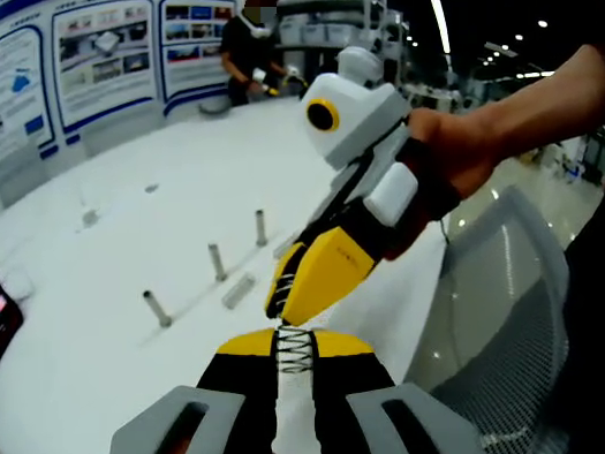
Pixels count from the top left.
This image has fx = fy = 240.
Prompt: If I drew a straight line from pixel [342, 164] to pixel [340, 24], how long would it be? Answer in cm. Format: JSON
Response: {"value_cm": 258.2}

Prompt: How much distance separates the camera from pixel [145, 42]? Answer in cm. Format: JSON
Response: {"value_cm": 132.1}

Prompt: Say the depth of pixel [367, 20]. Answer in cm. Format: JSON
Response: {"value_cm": 152.6}

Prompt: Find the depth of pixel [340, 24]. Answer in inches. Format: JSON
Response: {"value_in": 71.4}

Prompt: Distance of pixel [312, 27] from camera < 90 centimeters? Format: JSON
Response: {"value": false}

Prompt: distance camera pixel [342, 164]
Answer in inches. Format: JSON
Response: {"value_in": 7.3}

